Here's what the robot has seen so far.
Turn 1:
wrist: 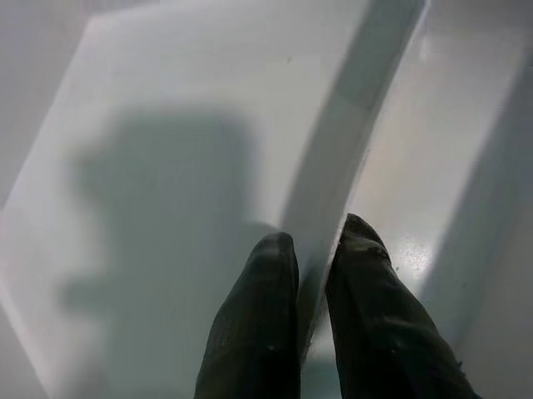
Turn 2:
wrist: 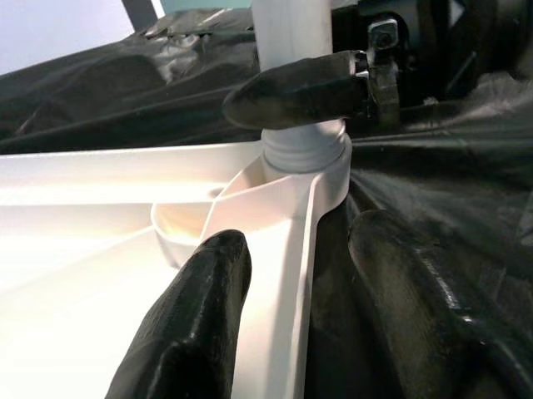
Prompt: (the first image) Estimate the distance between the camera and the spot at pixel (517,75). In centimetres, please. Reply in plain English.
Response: Roughly 11.0 centimetres.

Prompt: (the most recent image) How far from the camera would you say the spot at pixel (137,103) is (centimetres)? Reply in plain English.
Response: Roughly 33.0 centimetres from the viewpoint.

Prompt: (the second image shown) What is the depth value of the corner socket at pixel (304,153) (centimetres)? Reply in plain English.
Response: Its depth is about 16.9 centimetres.

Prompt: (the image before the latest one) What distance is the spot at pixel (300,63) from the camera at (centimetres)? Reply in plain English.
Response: The depth is 13.4 centimetres.

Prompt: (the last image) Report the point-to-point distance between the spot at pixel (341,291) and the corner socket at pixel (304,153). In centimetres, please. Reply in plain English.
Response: 6.8 centimetres or so.

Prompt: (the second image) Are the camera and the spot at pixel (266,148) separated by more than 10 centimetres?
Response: yep

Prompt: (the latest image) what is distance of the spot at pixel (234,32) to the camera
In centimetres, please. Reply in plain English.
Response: Maybe 44.4 centimetres.

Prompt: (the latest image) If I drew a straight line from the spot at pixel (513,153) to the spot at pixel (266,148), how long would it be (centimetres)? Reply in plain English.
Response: That's roughly 15.9 centimetres.

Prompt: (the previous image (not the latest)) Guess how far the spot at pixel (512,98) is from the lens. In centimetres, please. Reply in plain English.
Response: 11.0 centimetres from the camera.

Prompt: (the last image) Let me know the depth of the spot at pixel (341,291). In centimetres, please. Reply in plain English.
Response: 15.9 centimetres or so.

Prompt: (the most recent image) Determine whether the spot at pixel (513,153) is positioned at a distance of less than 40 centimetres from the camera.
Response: yep

